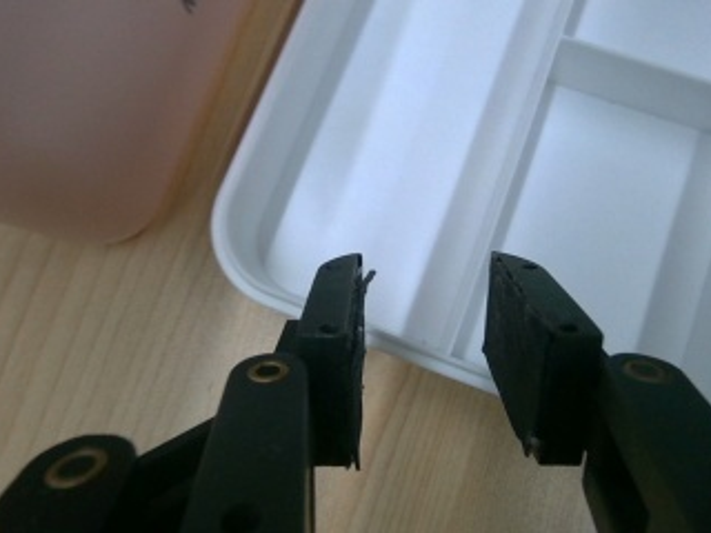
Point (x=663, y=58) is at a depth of 17 centimetres.
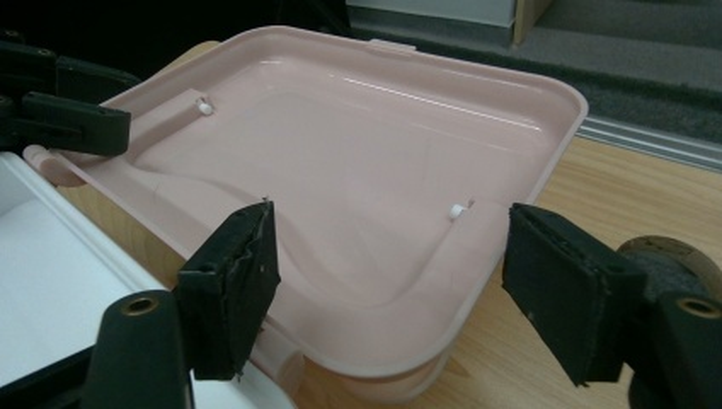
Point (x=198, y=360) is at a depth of 7 centimetres.
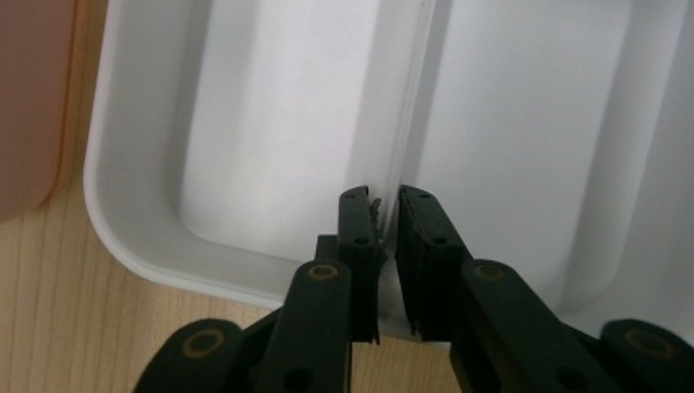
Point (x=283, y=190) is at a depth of 12 centimetres.
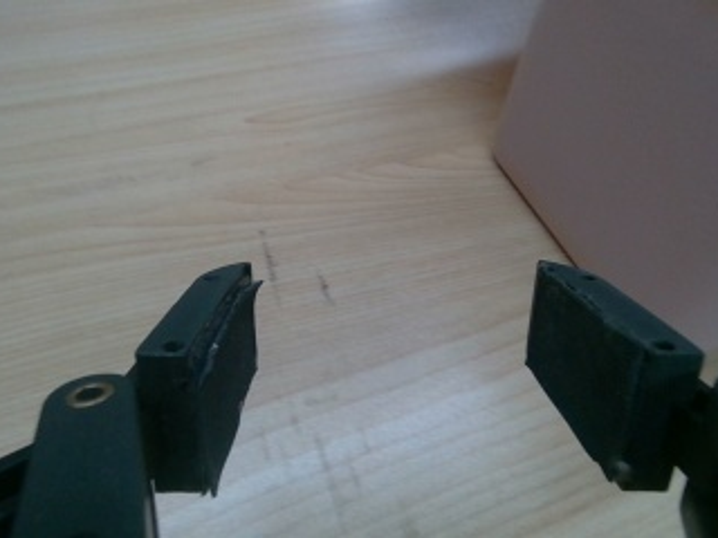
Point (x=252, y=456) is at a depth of 17 centimetres.
